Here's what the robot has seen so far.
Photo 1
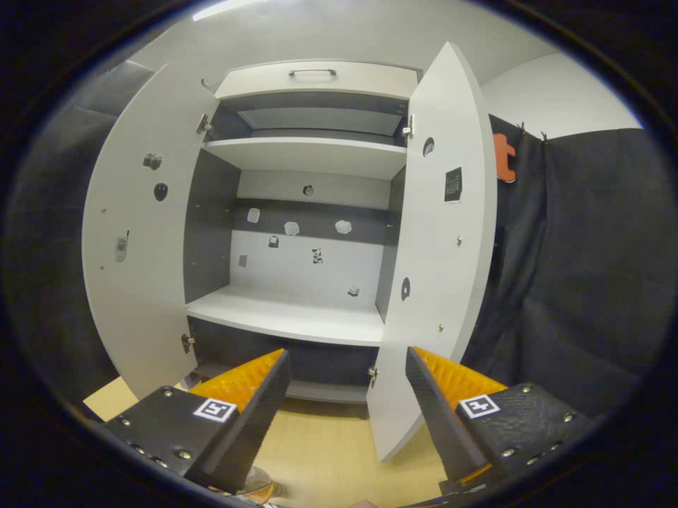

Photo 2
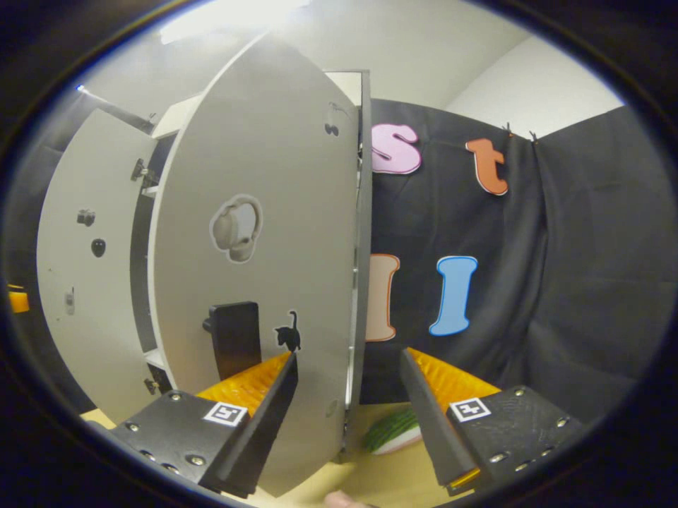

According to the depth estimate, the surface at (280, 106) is 16.4 cm from the camera.
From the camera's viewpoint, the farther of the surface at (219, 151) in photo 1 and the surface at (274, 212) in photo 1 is the surface at (274, 212) in photo 1.
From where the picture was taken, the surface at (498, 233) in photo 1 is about 77.6 cm away.
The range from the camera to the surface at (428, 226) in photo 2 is 67.2 cm.
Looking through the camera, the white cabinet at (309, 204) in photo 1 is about 68.9 cm away.
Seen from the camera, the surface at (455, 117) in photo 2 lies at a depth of 67.0 cm.
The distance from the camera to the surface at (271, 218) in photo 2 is 17.3 cm.
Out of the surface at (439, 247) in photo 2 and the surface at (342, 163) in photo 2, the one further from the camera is the surface at (439, 247) in photo 2.
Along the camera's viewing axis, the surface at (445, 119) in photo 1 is 21.8 cm out.
